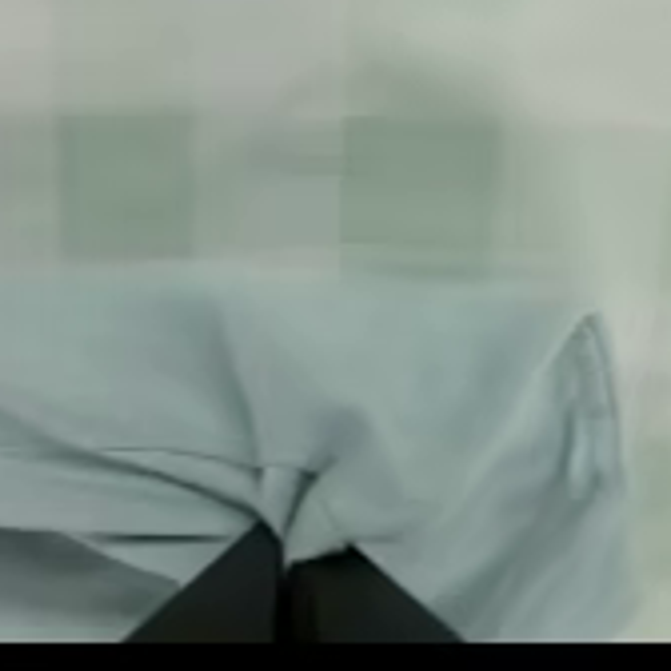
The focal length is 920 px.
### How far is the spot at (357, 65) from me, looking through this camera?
Looks like 0.224 metres.

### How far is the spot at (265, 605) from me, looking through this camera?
Looks like 0.145 metres.

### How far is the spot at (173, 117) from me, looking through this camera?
Looks like 0.235 metres.

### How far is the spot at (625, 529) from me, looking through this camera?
Looks like 0.242 metres.

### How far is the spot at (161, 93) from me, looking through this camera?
Looks like 0.234 metres.

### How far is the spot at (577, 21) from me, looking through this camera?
Looks like 0.214 metres.

